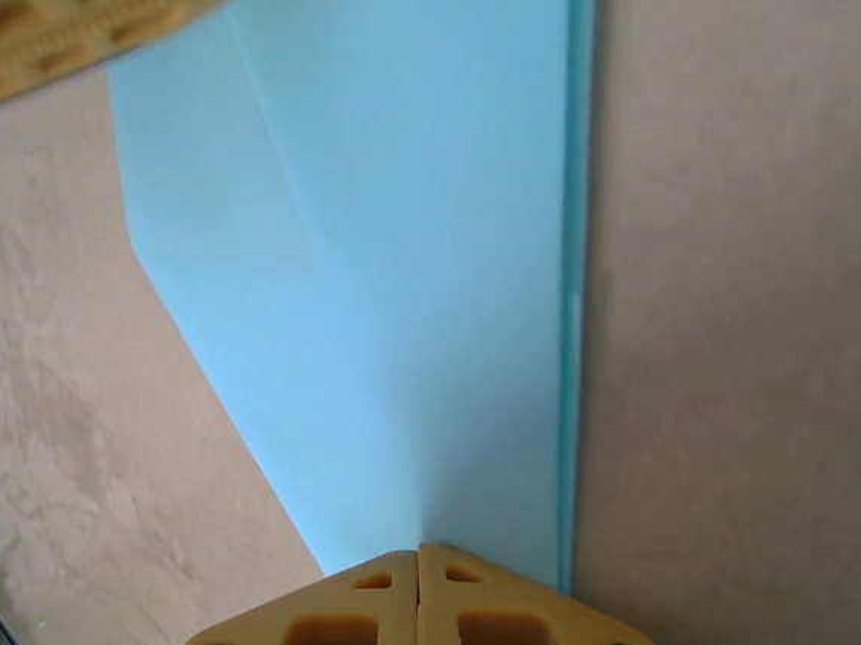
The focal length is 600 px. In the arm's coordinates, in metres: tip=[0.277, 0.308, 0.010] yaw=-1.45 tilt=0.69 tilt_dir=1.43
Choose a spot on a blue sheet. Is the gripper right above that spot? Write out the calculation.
Blue sheet: at (353, 175)
Where the gripper would land: (428, 571)
Error right in the image ≈ -0.012 m
Error up in the image ≈ 0.061 m
Image right, in the arm's axes = (cos(yaw), sin(yaw)) = (cos(-1.45), sin(-1.45)) = (0.121, -0.993)
Image up, in the arm's axes = (-sin(yaw), cos(yaw)) = (0.993, 0.121)
Move = error right × image right + error up × image up = -0.012 × (0.121, -0.993) + 0.061 × (0.993, 0.121) = (0.059, 0.019) m
Goal = tip + move = (0.277, 0.308) + (0.059, 0.019) = (0.336, 0.327) m
Distance to move = √(0.059² + 0.019²) = 0.062 m
Lined up (within 0.02 m)? 0.062 ≥ 0.02, so no
